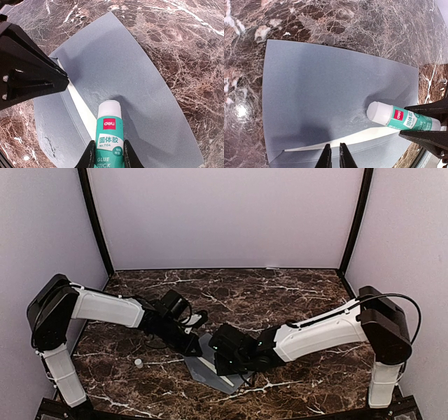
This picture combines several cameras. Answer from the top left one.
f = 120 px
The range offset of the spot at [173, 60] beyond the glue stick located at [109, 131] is 30 millimetres.
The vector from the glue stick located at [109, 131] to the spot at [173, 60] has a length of 96 millimetres.
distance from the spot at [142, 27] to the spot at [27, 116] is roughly 208 millimetres
